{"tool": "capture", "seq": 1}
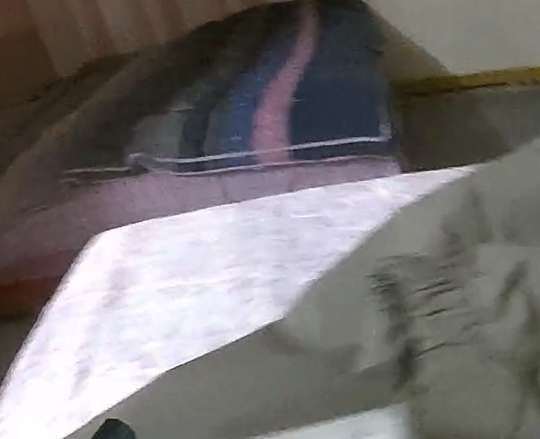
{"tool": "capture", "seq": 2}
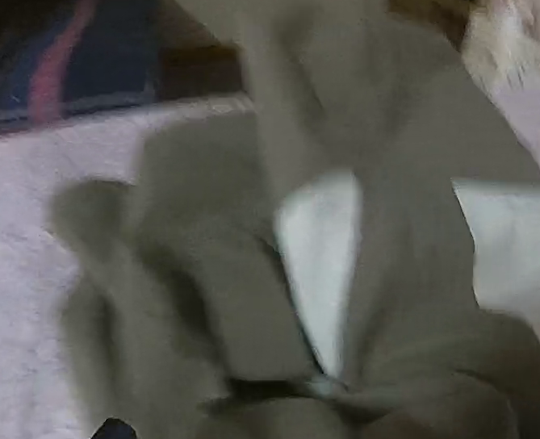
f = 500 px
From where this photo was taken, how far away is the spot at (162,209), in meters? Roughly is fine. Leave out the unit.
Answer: 0.3
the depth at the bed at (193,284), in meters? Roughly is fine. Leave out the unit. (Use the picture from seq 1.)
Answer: 0.4
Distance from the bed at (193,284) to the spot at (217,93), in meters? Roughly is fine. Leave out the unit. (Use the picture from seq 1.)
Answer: 1.2
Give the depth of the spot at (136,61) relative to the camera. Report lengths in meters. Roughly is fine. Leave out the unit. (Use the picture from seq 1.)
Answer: 2.5
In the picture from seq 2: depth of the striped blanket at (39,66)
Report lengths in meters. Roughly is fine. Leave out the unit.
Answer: 1.2
